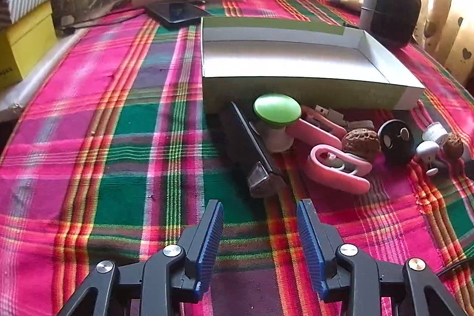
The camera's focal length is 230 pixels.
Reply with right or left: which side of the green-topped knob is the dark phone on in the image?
left
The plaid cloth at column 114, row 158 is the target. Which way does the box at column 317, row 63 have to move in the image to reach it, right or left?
left
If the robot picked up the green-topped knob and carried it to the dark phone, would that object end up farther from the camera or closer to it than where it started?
farther
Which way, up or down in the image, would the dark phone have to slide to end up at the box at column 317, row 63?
down
